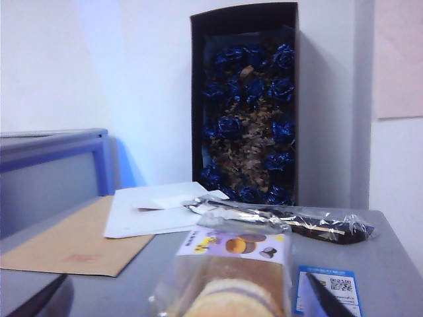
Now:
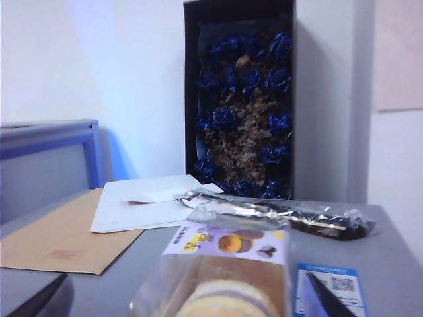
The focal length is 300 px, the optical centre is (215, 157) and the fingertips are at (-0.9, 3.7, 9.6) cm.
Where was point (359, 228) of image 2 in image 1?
[357, 233]
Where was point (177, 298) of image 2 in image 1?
[189, 295]
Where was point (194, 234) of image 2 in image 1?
[204, 238]
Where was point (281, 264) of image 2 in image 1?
[282, 264]
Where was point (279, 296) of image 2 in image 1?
[280, 293]
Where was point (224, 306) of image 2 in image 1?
[231, 301]
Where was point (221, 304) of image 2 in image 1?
[228, 299]
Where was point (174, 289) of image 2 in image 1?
[186, 287]
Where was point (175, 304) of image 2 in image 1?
[187, 299]
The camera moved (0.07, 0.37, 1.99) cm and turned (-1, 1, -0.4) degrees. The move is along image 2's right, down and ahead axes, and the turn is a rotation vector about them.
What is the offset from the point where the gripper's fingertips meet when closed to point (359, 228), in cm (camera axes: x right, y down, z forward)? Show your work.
Match in image 1: (357, 233)
Lens distortion: small
With the camera's turn undone = (357, 233) rotated by (1, -1, 0.4) degrees = (350, 228)
Shift in x = 350 - 359 = -9 px, too small to triangulate
Estimated depth ≈ 29.2 cm
Right of the camera = (x - centre x) * depth / focal length = (359 - 215) * 29.2 / 300 = 14.0 cm
Down from the camera = (y - centre y) * depth / focal length = (228 - 157) * 29.2 / 300 = 6.9 cm
Offset = (right, down, depth) - fingertips = (14.0, 6.9, 29.2) - (-0.9, 3.7, 9.6) = (14.9, 3.2, 19.6) cm
Between the fingers? no
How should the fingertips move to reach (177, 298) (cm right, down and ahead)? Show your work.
Match in image 1: (189, 295)
Lens distortion: small
With the camera's turn undone = (189, 295) rotated by (1, -1, 0.4) degrees = (183, 289)
Shift in y = 289 - 298 = -9 px, too small to triangulate
Estimated depth ≈ 14.3 cm
Right of the camera = (x - centre x) * depth / focal length = (177 - 215) * 14.3 / 300 = -1.8 cm
Down from the camera = (y - centre y) * depth / focal length = (298 - 157) * 14.3 / 300 = 6.7 cm
Offset = (right, down, depth) - fingertips = (-1.8, 6.7, 14.3) - (-0.9, 3.7, 9.6) = (-0.9, 3.0, 4.7) cm
Between the fingers? no
